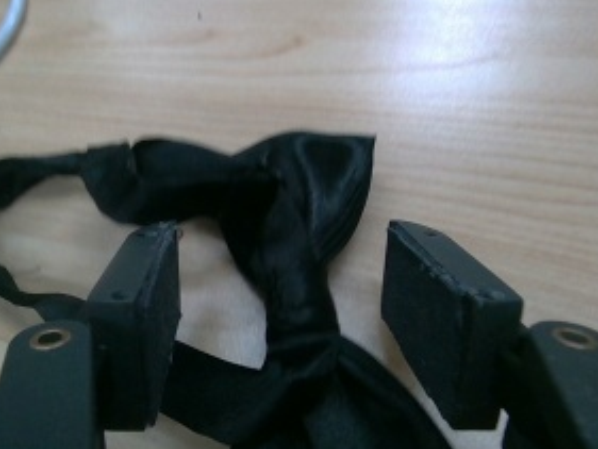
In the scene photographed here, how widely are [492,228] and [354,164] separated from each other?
45 mm

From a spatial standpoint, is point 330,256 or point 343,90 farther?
point 343,90

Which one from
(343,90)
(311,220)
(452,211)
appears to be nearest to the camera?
(311,220)

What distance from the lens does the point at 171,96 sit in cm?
15.5

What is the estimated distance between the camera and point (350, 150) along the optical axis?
111 millimetres

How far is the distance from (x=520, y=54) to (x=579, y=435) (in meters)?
0.138

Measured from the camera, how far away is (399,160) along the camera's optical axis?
13.9 centimetres

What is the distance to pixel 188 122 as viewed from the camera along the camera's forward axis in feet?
0.487

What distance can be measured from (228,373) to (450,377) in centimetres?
4.0

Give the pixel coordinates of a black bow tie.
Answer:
(296, 243)

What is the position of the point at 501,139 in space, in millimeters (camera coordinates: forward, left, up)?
(142, -58, 25)

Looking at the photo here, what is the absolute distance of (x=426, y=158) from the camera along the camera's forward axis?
139 mm

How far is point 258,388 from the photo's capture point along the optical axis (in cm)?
8.5

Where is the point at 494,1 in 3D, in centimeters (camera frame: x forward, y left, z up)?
(17.4, -6.9, 7.9)

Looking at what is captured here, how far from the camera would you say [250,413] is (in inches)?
3.25

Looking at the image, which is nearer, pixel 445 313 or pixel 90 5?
pixel 445 313

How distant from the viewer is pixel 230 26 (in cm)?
17.2

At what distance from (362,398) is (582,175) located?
3.68 inches
